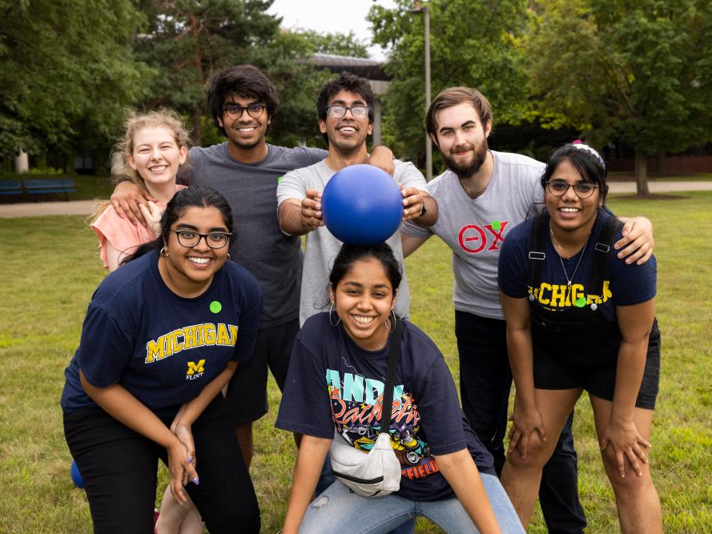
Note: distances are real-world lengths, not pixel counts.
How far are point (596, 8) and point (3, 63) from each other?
19.5 metres

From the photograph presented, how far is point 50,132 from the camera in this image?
2345cm

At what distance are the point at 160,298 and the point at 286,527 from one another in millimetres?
1127

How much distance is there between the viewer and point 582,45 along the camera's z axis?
24.2 m

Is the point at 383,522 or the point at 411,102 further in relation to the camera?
the point at 411,102

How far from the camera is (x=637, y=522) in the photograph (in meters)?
3.09

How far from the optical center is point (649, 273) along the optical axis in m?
2.84

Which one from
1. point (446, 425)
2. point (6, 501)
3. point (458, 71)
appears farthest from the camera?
point (458, 71)

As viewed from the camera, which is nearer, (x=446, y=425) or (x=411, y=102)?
(x=446, y=425)

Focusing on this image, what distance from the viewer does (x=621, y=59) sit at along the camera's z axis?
23.2m

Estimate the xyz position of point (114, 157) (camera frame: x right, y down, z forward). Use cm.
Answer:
(-137, -62, 384)

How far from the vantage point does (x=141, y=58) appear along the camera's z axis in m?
30.1

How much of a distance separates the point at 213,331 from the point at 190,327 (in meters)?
0.12

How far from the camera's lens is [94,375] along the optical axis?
2917 millimetres

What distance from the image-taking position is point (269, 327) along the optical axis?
12.8 feet

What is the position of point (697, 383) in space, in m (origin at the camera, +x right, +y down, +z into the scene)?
(2.96, 1.01, 5.81)

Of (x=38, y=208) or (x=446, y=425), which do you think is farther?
(x=38, y=208)

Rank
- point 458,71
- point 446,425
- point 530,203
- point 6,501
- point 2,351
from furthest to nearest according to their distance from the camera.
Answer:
point 458,71
point 2,351
point 6,501
point 530,203
point 446,425

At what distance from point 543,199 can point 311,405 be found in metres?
1.58

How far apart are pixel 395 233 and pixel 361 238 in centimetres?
54

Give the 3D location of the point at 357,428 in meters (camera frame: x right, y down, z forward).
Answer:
(0.01, 0.70, 2.94)

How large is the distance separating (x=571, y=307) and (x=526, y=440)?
75 cm

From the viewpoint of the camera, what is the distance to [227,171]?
3.86 meters
